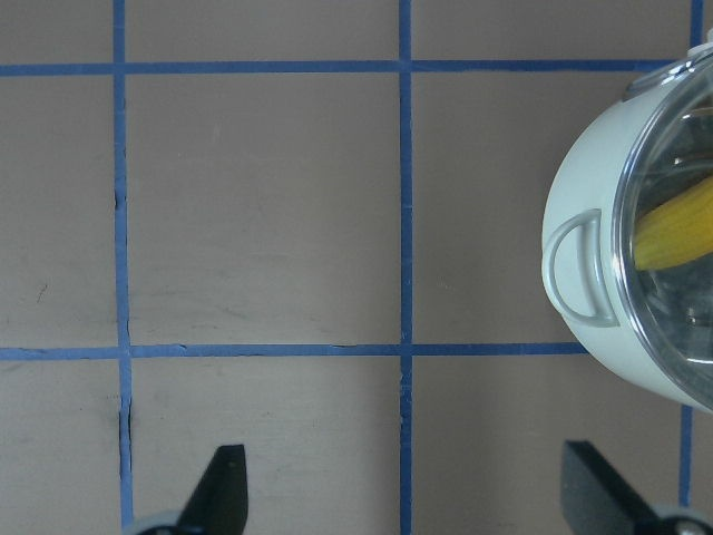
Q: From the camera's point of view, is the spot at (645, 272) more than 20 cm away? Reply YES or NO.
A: YES.
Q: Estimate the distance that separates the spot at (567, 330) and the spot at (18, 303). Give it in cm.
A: 46.5 cm.
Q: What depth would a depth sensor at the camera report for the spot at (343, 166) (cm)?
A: 43.1 cm.
